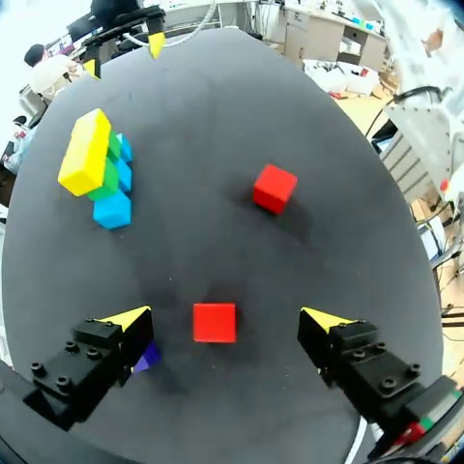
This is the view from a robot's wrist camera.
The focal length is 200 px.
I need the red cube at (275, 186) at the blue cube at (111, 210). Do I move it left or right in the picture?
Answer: left
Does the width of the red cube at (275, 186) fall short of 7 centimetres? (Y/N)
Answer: Y
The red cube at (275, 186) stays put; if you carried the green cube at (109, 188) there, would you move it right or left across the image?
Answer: right
